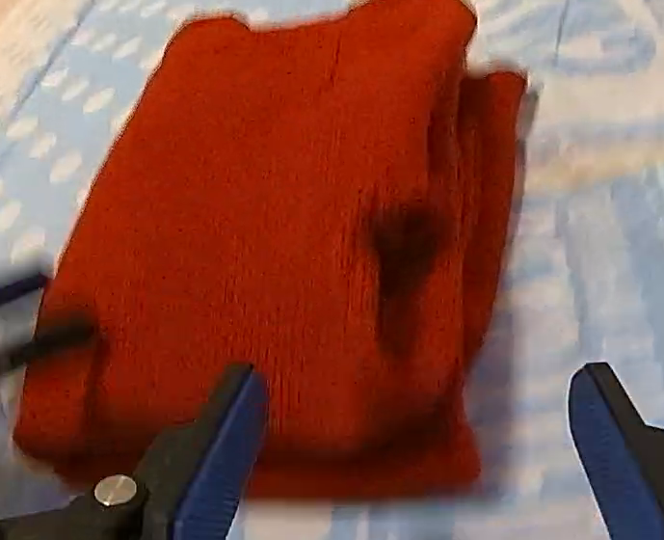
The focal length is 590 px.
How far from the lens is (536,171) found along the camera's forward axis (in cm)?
25.1

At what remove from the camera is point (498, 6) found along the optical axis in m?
0.349

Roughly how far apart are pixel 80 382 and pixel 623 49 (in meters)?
0.314

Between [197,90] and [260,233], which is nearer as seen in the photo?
[260,233]

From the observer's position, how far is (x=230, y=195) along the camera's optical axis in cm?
22.9

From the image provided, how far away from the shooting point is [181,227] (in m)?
0.225

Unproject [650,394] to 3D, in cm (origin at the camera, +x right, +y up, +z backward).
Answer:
(10.1, -4.2, -17.0)

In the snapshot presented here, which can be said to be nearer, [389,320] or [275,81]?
[389,320]

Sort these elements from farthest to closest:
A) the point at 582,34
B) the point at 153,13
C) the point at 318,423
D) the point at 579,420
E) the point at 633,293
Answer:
the point at 153,13 > the point at 582,34 > the point at 633,293 > the point at 318,423 > the point at 579,420

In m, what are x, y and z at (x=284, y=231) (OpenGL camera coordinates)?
(-0.017, 0.013, -0.208)

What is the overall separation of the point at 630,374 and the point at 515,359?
0.041 m

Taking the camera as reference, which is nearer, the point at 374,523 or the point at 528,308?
the point at 374,523

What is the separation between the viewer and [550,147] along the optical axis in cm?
25.9

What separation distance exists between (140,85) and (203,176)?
0.243 metres

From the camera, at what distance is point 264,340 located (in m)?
0.187

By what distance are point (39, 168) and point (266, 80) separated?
245 millimetres

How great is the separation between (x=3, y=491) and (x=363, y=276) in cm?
19.8

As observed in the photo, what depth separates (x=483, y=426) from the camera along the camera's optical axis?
0.610ft

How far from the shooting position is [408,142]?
8.47 inches

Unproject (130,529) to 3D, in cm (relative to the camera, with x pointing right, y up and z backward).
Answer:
(-3.0, -3.8, -7.8)

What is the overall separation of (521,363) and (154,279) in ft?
0.441

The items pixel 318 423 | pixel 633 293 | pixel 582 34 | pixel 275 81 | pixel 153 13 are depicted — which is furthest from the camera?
pixel 153 13

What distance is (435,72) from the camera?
0.236 metres
